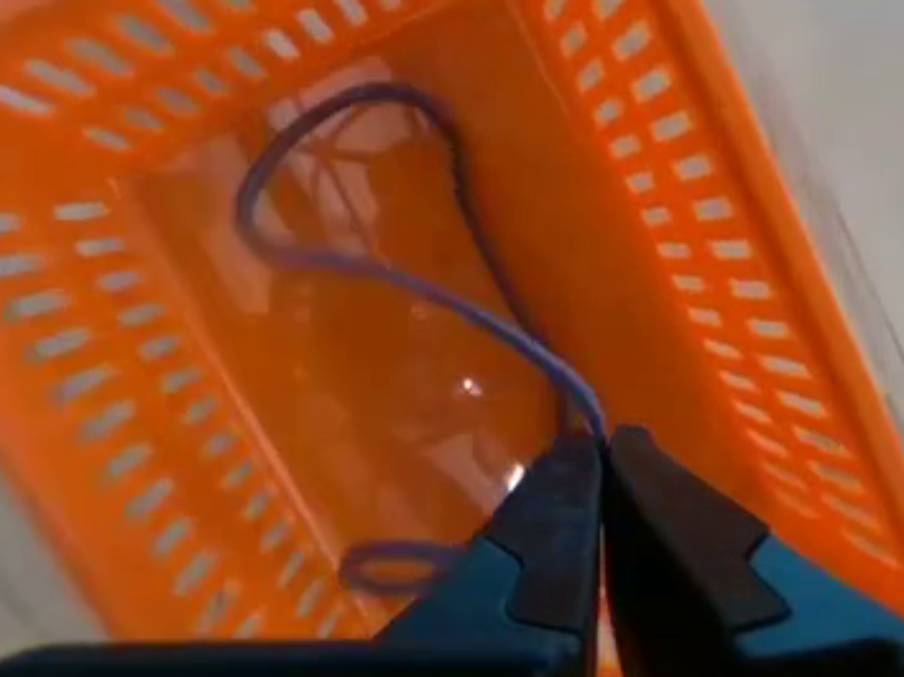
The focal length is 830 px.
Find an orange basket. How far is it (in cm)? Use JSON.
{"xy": [243, 415], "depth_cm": 16.8}
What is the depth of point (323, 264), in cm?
16.5
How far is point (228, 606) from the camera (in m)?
0.138
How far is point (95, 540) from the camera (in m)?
0.118
